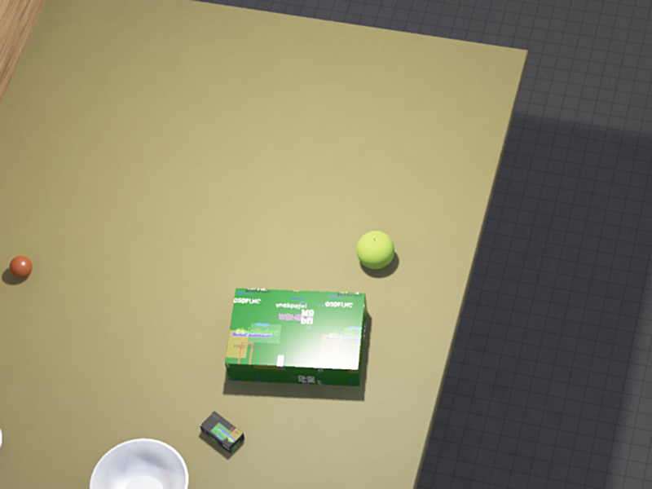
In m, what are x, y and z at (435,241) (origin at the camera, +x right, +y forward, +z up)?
(0.201, 3.310, 0.005)

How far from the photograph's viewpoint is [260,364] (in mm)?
3123

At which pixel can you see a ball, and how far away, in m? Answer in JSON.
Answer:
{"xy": [20, 266], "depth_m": 3.306}

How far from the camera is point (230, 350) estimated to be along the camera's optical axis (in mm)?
3144

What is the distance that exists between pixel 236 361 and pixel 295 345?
10.5cm

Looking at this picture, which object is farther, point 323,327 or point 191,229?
point 191,229

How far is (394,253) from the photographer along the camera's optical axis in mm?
3302

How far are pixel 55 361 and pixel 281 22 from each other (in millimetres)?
868

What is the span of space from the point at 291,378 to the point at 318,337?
0.286 feet

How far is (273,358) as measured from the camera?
3128 millimetres

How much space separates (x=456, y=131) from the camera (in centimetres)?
344.7

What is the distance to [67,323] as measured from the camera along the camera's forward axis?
327.5 cm

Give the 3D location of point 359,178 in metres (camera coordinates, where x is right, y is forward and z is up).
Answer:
(0.064, 3.403, 0.124)

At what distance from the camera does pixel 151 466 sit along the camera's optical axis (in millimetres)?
3087

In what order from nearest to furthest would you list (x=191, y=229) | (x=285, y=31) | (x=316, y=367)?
(x=316, y=367)
(x=191, y=229)
(x=285, y=31)

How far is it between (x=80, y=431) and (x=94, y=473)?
0.412ft

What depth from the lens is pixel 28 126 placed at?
3539 mm
